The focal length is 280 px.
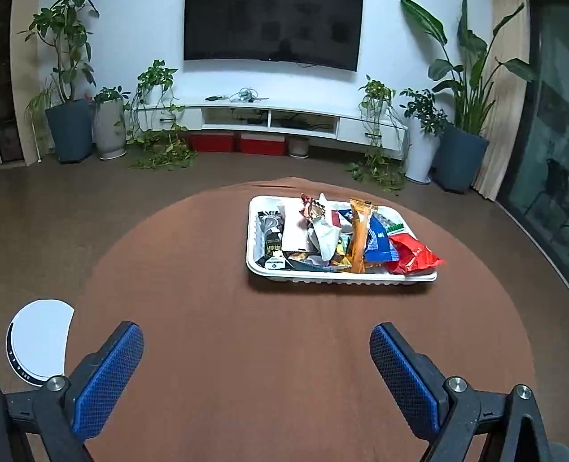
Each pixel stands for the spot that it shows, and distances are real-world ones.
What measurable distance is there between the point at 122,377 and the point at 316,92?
7.166 feet

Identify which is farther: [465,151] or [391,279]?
[465,151]

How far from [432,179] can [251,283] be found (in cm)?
224.8

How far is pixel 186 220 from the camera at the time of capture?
399 millimetres

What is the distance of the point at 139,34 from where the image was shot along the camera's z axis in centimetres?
150.9

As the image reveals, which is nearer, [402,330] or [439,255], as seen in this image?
[402,330]

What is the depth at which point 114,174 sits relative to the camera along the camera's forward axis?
1.604 m

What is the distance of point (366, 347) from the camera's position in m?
0.257

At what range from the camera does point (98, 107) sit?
5.026ft

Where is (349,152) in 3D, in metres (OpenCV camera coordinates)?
(0.509, -0.609, 2.043)

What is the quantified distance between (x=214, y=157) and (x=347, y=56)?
49.90 inches

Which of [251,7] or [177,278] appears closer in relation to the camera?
[177,278]

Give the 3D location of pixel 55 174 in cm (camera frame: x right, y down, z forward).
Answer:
(-178.2, -48.6, 159.2)

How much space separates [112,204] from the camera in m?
1.297

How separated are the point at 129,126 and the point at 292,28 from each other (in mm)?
1399

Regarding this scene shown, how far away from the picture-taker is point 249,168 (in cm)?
178.5

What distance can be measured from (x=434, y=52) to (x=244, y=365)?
97.79 inches

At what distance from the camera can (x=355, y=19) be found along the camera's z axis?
61.16 inches

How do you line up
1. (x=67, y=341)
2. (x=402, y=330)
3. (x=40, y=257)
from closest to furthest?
1. (x=67, y=341)
2. (x=402, y=330)
3. (x=40, y=257)

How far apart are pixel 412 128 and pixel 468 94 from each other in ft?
2.037

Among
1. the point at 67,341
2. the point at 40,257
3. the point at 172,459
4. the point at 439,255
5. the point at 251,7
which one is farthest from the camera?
the point at 251,7

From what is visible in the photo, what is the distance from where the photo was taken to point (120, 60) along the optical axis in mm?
1580

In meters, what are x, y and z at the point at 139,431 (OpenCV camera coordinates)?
(-0.110, 0.157, 0.151)
